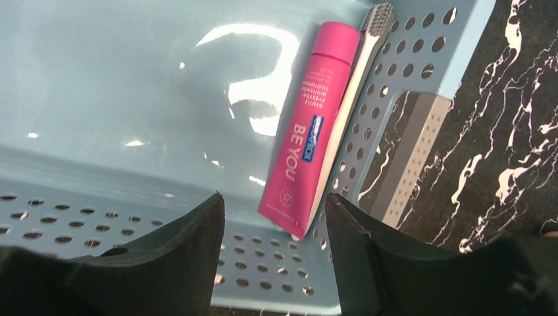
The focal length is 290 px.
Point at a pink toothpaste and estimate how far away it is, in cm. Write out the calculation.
Pixel: (287, 200)
Edges: (282, 227), (343, 23)
Apparent span = √((343 − 282)² + (227 − 23)²) = 213 px
Real span ≈ 14.8 cm
Depth = focal length × real span / apparent span = 290 × 14.8 / 213 = 20.2 cm
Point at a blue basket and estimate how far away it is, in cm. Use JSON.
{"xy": [144, 87], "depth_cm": 19.2}
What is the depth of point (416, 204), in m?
0.271
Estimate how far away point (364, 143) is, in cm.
19.6
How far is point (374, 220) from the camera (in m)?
0.102
